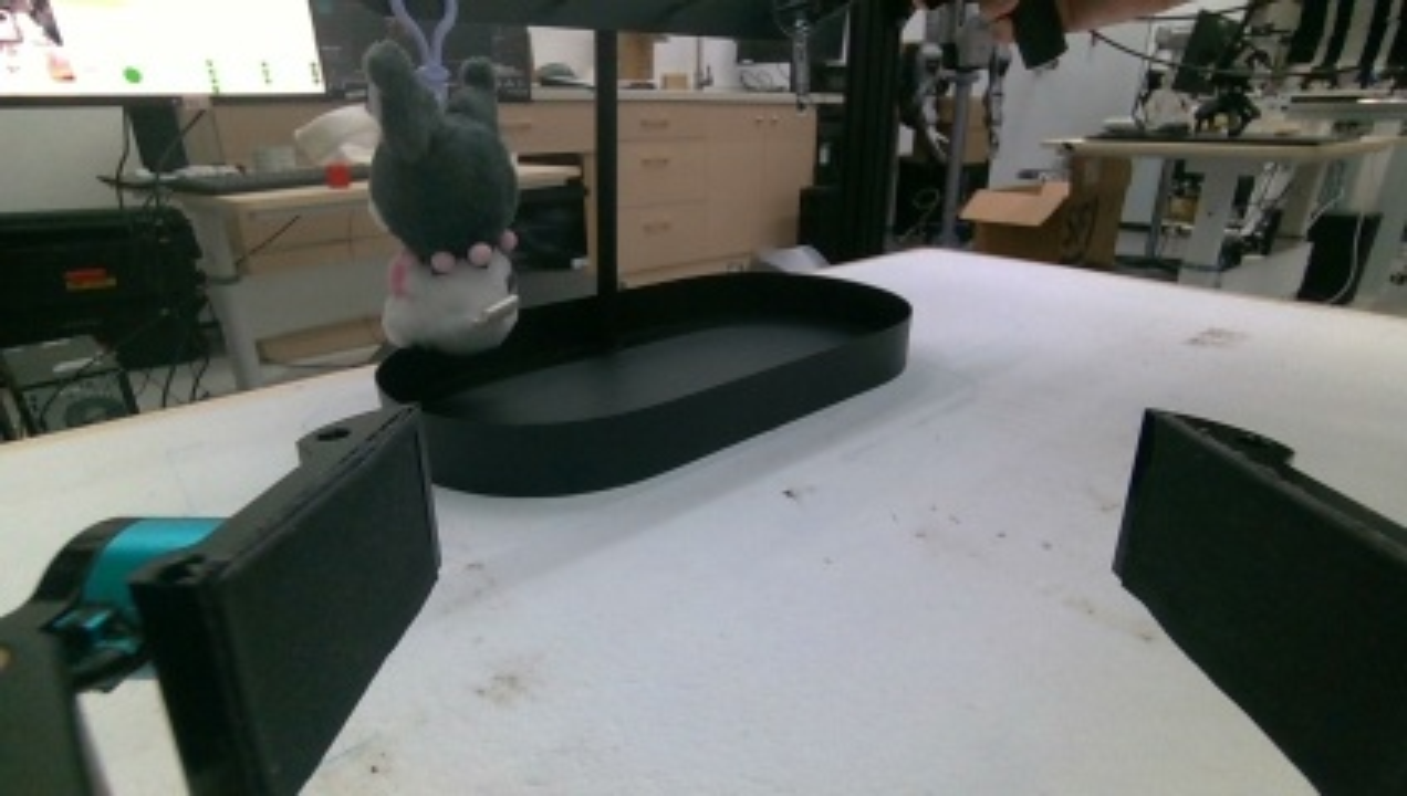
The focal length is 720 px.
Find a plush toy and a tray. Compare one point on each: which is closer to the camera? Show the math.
Plush toy: pixel (443, 164), depth ~ 28.7 cm
Tray: pixel (638, 376), depth ~ 38.2 cm
Comparison: 28.7 < 38.2
Closer to the camera: plush toy
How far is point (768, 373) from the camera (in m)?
0.304
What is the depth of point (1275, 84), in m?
1.785
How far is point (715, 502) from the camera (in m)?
0.258
